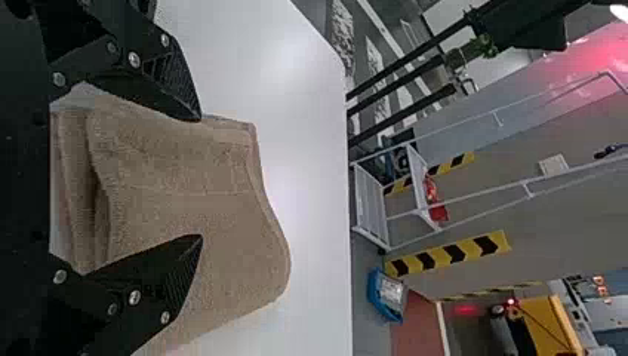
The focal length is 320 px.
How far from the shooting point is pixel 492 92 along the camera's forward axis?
2.392m

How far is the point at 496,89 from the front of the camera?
93.77 inches

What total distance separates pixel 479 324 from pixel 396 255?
6.946 feet

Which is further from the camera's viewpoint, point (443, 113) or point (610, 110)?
point (443, 113)

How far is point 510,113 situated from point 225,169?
2334mm

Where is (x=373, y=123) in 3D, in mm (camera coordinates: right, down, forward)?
(545, -521, 3185)

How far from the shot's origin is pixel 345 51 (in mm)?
3349

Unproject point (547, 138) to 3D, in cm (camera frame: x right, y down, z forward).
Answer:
(138.0, -22.9, 192.5)

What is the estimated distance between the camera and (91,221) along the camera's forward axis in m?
0.233

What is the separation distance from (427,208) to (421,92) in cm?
438.0

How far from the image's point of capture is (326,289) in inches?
16.61

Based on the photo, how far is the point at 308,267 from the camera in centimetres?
41.4

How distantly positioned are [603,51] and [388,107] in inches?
80.31

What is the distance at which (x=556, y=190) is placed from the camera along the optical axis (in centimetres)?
173.8

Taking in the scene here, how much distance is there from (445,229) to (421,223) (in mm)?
179

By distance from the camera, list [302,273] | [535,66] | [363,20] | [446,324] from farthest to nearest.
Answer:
[363,20]
[446,324]
[535,66]
[302,273]

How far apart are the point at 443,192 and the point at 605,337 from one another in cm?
1208.4

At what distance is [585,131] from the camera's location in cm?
180.4

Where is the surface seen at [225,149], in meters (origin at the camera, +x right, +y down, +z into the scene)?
(-0.096, -0.028, 0.330)

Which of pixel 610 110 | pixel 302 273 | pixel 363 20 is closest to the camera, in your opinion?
pixel 302 273

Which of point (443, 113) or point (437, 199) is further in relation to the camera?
point (443, 113)

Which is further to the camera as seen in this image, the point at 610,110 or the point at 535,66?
the point at 535,66

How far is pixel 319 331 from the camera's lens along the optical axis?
38.4 centimetres
